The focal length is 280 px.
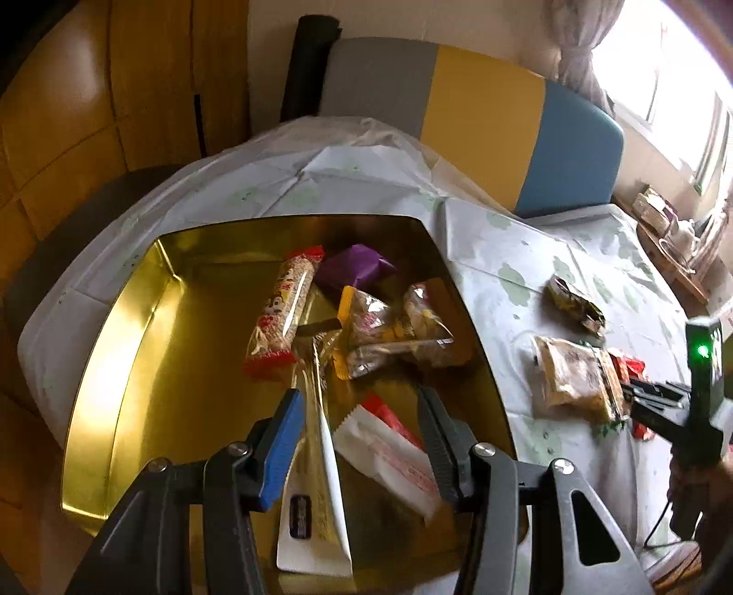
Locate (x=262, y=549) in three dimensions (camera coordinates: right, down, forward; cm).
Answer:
(-5.8, 13.6, 11.8)

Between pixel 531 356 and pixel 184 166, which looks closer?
pixel 531 356

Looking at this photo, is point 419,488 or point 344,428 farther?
point 344,428

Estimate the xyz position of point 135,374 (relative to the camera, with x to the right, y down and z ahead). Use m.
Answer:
(-0.191, 0.046, 0.180)

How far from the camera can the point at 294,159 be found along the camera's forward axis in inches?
16.97

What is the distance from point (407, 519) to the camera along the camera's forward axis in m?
0.14

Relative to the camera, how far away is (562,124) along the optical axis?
562 millimetres

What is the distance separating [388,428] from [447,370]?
0.226ft

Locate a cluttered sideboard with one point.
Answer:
[669, 229]

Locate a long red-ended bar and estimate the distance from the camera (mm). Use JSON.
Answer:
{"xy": [284, 311], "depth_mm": 194}

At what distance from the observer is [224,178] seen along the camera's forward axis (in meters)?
0.38

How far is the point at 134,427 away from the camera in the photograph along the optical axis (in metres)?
0.15

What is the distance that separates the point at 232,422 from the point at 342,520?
99mm

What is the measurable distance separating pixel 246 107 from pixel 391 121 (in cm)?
79.8

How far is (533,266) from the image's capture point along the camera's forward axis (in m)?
0.32

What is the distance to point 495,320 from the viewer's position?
24.9cm

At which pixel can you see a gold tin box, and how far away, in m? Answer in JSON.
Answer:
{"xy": [138, 366], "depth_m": 0.185}

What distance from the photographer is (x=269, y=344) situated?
0.585ft

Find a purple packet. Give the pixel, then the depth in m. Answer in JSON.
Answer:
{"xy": [353, 270], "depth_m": 0.229}

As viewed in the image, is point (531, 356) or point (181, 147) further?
point (181, 147)

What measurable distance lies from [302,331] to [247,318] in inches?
2.53
